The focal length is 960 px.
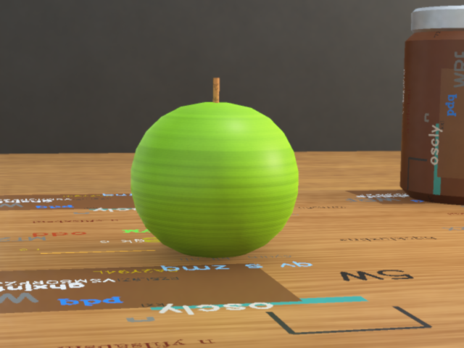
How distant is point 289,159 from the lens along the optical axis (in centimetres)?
38.3

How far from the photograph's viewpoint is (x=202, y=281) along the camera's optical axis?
35.1cm

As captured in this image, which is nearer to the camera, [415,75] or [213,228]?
[213,228]

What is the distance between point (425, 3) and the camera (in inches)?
39.67

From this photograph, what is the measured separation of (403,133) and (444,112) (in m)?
0.041

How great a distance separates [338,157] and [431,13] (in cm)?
35.8

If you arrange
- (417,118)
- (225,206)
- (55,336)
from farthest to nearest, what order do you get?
(417,118)
(225,206)
(55,336)

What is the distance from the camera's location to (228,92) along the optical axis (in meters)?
0.957

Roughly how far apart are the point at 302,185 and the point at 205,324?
1.300 feet

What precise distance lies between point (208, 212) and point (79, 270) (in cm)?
5.4

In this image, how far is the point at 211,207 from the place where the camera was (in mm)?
365

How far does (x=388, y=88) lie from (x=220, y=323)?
0.746 metres

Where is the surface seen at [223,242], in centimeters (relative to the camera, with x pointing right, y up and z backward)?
(-0.3, -2.7, -37.4)

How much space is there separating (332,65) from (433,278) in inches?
25.19

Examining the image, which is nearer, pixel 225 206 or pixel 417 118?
pixel 225 206

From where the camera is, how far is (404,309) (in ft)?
1.033

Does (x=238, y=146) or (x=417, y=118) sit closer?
(x=238, y=146)

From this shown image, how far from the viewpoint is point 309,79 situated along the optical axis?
0.980m

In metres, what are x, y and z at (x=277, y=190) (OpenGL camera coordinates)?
(0.018, -0.006, -0.374)

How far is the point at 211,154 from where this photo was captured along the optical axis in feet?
1.197

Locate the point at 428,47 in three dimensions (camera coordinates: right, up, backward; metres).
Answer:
(0.118, 0.076, -0.572)

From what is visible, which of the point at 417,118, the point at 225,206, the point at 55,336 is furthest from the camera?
the point at 417,118

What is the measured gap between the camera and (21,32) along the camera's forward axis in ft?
2.935
